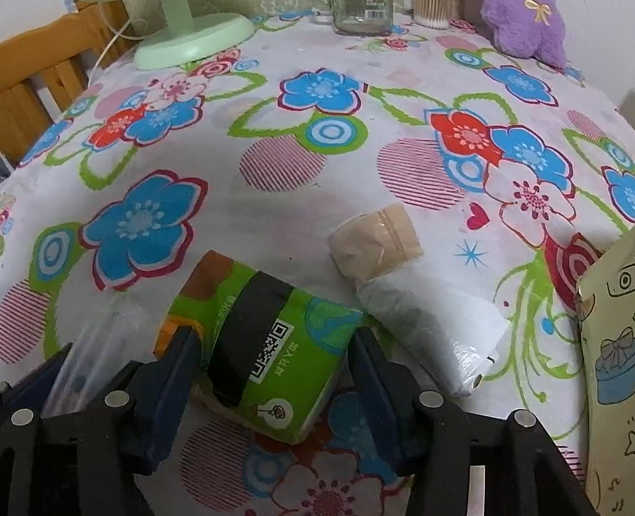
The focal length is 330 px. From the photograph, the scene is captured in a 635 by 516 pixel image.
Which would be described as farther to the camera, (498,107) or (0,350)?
(498,107)

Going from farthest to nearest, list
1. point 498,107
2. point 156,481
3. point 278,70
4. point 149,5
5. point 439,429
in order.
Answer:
1. point 149,5
2. point 278,70
3. point 498,107
4. point 156,481
5. point 439,429

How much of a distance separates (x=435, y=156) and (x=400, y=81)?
10.9cm

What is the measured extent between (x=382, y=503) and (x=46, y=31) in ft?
2.464

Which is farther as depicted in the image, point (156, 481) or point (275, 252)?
point (275, 252)

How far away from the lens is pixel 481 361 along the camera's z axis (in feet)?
0.345

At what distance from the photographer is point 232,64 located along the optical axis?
11.91 inches

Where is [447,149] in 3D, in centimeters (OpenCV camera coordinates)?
(8.8, -7.1, 20.4)

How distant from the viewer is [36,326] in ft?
0.459

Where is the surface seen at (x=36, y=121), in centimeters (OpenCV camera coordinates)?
(-62.8, -31.4, 51.1)

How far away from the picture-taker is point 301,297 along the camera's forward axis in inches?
4.66

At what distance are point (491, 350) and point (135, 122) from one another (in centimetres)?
31.0

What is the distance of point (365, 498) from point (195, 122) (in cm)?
26.7

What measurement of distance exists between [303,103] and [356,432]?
0.743 ft

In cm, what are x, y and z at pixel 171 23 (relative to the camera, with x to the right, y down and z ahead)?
(-17.8, -30.5, 32.3)

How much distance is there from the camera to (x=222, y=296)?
116mm

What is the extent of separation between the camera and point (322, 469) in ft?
0.351

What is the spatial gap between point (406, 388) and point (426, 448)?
0.82 inches

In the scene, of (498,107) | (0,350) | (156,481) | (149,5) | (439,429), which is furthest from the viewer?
(149,5)

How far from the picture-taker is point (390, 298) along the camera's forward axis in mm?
126

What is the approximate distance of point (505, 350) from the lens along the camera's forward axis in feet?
0.420

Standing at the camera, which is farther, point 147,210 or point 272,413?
point 147,210

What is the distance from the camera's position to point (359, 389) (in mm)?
103
